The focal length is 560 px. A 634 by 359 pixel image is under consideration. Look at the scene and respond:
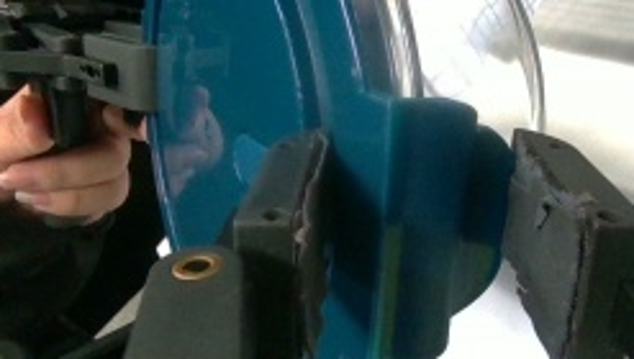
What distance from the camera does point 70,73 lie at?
0.213m

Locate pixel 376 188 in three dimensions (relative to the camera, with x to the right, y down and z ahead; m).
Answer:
(0.009, 0.001, 0.079)

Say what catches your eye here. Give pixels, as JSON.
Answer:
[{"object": "teal lid", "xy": [229, 24]}]

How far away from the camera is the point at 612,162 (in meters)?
0.303

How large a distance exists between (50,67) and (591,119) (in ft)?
0.955

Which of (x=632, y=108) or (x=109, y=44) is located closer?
(x=109, y=44)

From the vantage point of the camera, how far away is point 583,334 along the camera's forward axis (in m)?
0.070

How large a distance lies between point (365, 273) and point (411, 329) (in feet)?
0.038

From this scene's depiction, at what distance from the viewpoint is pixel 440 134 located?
77mm

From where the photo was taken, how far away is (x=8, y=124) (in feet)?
0.858

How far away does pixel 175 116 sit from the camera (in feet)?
0.684

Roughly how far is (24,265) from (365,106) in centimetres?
31.8

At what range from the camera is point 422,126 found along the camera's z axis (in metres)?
0.076

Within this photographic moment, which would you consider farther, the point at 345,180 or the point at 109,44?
the point at 109,44

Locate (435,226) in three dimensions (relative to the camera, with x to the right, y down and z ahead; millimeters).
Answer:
(17, 7, 80)

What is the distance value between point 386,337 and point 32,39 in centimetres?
20.8

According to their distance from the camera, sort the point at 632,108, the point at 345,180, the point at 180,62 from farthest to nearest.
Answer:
the point at 632,108 → the point at 180,62 → the point at 345,180

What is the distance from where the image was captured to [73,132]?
0.846 ft
